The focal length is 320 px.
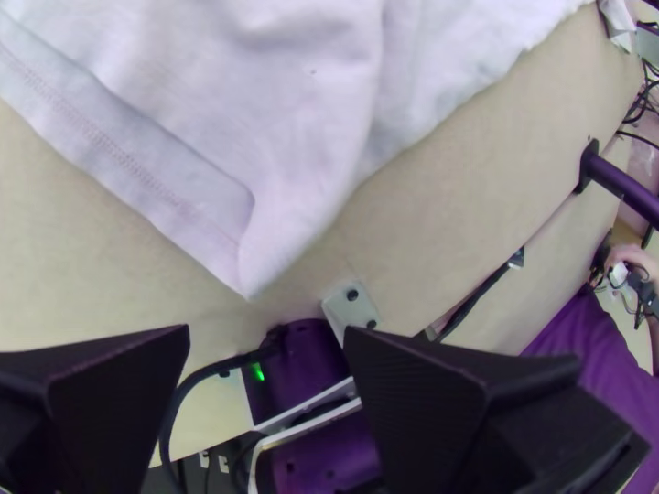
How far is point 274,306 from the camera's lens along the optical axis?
17.7 centimetres

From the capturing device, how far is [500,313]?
32.8 cm

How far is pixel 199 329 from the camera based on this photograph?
0.547 feet

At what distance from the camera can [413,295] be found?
0.739 ft

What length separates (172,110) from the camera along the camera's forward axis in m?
0.10

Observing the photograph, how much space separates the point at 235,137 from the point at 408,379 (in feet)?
0.35

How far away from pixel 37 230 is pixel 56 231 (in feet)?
0.04

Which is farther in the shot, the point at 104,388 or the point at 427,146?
the point at 427,146

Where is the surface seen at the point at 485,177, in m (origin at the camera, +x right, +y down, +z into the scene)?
(0.106, -0.046, 0.190)

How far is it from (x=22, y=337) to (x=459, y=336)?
378mm

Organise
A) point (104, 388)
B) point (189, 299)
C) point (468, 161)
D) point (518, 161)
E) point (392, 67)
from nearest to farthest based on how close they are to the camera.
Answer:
1. point (104, 388)
2. point (392, 67)
3. point (189, 299)
4. point (468, 161)
5. point (518, 161)

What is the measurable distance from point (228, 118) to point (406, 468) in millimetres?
134

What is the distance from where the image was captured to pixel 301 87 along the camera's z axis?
0.376ft

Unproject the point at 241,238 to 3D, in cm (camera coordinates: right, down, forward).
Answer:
(-4.1, -0.4, 14.3)

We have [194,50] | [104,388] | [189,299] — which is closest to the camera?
[104,388]

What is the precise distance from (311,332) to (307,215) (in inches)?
3.26

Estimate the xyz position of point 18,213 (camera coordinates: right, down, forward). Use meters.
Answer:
(-0.136, -0.017, 0.089)

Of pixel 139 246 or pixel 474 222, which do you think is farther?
pixel 474 222

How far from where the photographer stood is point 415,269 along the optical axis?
0.21 m

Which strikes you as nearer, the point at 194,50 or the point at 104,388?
the point at 104,388

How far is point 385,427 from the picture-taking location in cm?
8.2

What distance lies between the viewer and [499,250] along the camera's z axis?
246 millimetres

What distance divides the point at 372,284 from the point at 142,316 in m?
0.14
